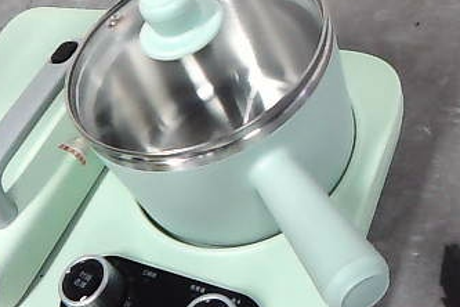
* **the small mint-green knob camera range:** 12.6 in
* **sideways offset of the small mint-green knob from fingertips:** left: 0.7 in
